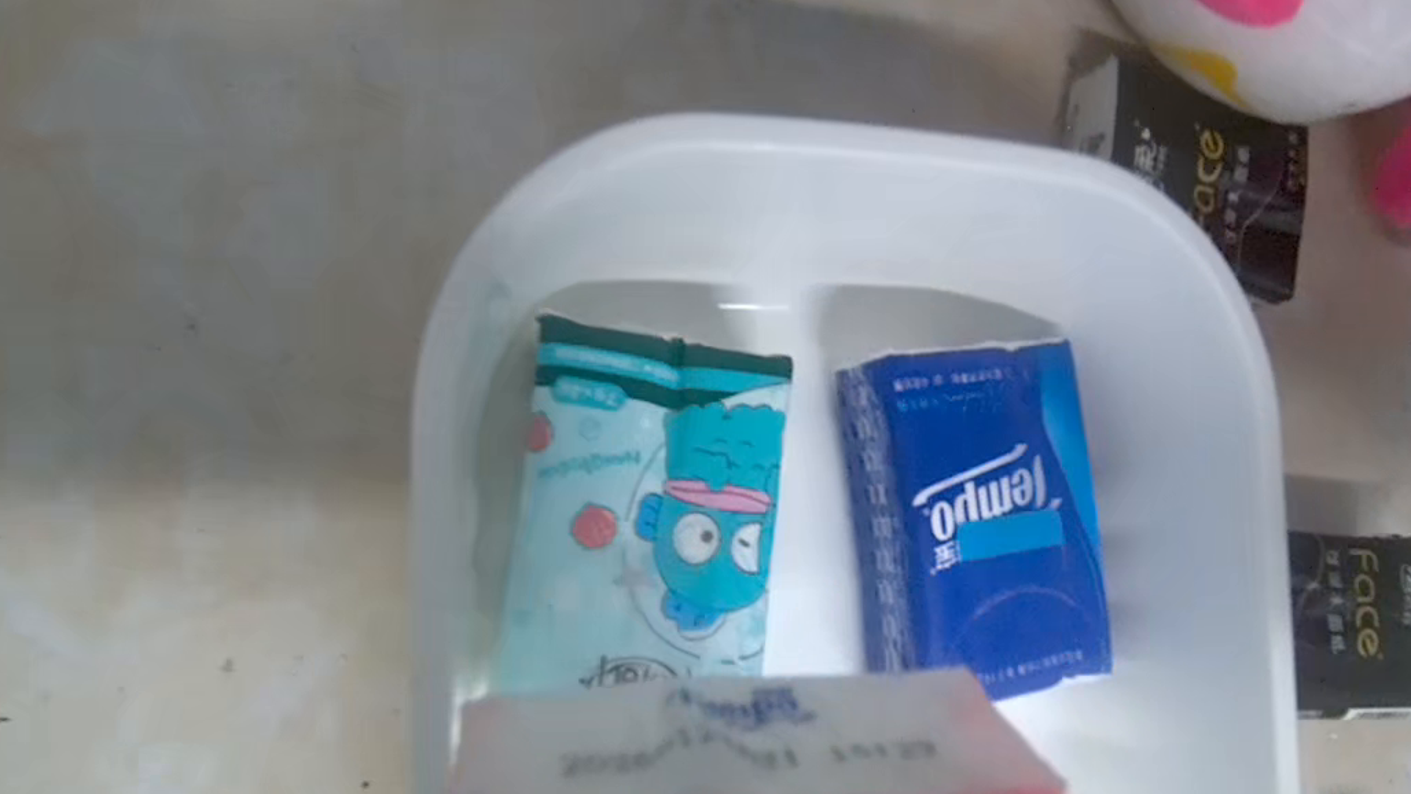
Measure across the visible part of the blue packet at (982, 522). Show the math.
Real span ~ 5.1 cm
Opposite edges: (856, 536), (1095, 510)
Span in the image = sqrt((1095 - 856)**2 + (536 - 510)**2) = 240 px
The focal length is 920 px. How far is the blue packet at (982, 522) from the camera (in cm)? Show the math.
Distance from the camera = focal length * real span / span in the image = 920 * 5.1 / 240 = 19.6 cm
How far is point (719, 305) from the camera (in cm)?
21.4
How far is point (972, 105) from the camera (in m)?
0.24
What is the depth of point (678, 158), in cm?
15.1
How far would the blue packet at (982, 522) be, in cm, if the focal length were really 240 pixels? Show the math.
Distance from the camera = focal length * real span / span in the image = 240 * 5.1 / 240 = 5.1 cm
